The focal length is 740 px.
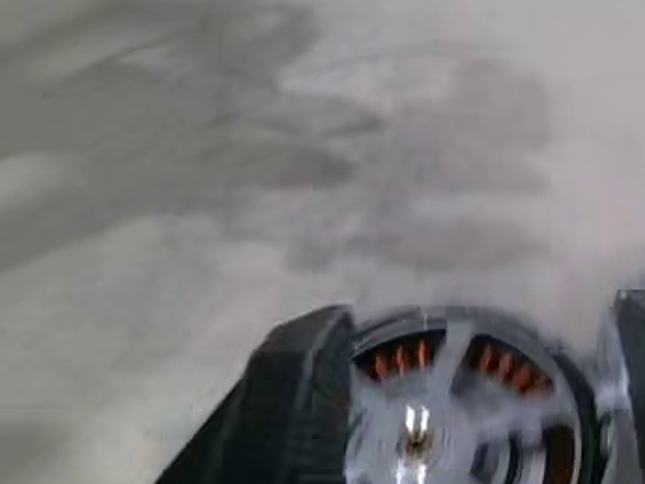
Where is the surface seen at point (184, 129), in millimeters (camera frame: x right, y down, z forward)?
(-62, -51, 351)

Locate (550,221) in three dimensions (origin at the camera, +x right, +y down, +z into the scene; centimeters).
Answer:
(7.7, -0.7, 24.2)

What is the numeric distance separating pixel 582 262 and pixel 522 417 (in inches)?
3.17

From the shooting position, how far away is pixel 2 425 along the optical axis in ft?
0.819

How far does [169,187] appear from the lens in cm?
31.9

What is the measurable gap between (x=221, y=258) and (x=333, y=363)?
7.60 inches

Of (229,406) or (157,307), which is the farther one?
(157,307)

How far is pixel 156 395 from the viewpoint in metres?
0.239

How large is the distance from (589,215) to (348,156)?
0.103 m

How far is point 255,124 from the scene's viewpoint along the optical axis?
33.6 cm

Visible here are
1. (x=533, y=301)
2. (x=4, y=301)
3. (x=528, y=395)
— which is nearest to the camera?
(x=528, y=395)

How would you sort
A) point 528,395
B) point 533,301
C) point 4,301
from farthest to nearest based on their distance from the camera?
1. point 4,301
2. point 533,301
3. point 528,395

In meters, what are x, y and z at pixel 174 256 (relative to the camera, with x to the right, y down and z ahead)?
(-0.054, 0.006, 0.285)

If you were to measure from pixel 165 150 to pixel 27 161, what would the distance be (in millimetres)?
74

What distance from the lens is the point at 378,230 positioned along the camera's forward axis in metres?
0.264

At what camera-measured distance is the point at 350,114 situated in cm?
32.3

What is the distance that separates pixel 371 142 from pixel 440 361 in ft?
0.470

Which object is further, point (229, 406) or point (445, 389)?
point (445, 389)

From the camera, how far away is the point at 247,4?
1.412 ft

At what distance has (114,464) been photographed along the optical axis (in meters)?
0.225

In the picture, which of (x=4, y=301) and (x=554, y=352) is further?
(x=4, y=301)

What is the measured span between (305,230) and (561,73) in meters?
0.125

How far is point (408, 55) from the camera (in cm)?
34.4
